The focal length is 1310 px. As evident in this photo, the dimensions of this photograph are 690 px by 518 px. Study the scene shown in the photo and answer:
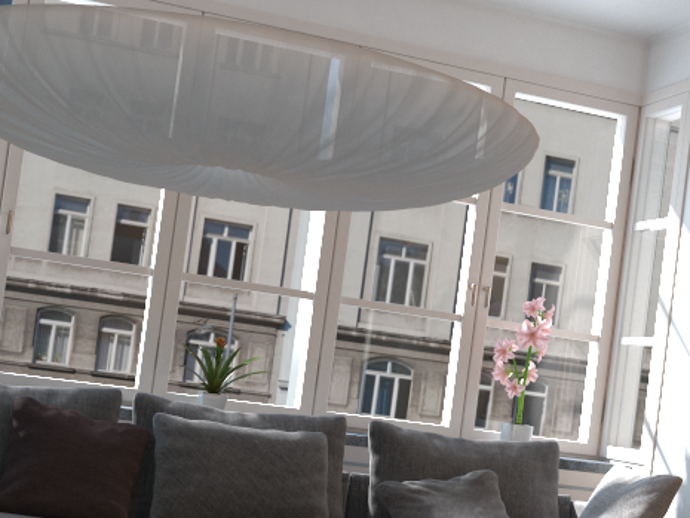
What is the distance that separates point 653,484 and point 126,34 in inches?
113

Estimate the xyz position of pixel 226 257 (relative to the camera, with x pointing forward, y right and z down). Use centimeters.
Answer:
(5939, -530, -4)

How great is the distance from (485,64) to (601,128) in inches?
2012

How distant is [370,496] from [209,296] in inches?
2148

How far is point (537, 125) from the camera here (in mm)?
56175

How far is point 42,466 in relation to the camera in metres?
4.46

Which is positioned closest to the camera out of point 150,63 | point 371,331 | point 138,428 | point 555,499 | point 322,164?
point 150,63

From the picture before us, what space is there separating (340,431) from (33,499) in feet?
4.00

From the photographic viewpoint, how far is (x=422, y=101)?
265cm

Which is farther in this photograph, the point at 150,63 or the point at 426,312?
the point at 426,312

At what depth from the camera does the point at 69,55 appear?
2575 mm

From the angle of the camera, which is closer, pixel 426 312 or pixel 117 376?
pixel 426 312

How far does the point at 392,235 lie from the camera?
5642 centimetres

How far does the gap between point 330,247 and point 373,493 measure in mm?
1190

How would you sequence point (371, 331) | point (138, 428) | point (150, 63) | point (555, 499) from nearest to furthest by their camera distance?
point (150, 63) < point (138, 428) < point (555, 499) < point (371, 331)

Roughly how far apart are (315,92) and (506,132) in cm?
51

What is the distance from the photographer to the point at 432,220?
5626cm

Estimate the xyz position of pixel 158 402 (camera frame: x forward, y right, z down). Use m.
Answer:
(4.86, -0.69, 0.53)

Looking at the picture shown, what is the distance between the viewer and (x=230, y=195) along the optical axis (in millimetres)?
3422

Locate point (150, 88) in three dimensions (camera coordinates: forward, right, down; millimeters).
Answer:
(2586, -373, -327)

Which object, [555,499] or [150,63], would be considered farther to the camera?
[555,499]

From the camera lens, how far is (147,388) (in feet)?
17.8

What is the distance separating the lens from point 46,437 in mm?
4534
